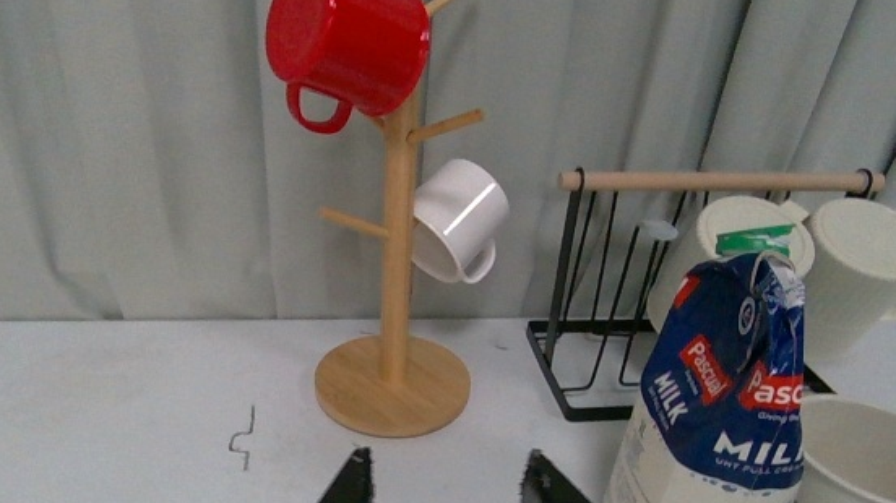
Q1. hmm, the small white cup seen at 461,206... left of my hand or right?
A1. Right.

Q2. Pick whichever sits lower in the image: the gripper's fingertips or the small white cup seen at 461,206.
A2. The gripper's fingertips.

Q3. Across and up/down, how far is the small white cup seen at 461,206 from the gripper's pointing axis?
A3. 5.3 cm to the right, 9.3 cm down.

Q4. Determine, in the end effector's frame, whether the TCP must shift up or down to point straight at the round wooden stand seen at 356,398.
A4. Down.

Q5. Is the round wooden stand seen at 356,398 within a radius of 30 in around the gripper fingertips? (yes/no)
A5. Yes.

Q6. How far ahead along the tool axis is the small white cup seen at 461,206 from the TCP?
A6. 36.4 cm.

